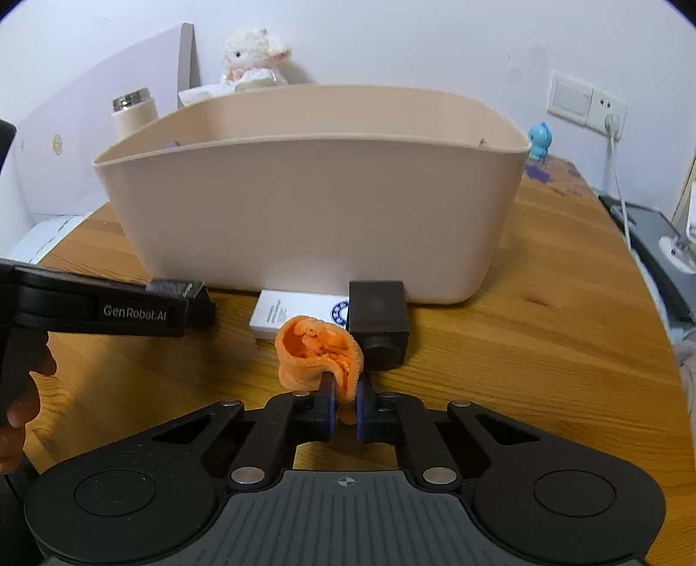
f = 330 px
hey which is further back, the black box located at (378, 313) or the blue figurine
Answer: the blue figurine
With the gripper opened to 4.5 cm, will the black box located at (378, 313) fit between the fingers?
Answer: yes
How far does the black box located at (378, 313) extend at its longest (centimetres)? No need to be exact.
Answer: 5 cm
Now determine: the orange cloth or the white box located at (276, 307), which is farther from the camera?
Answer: the white box
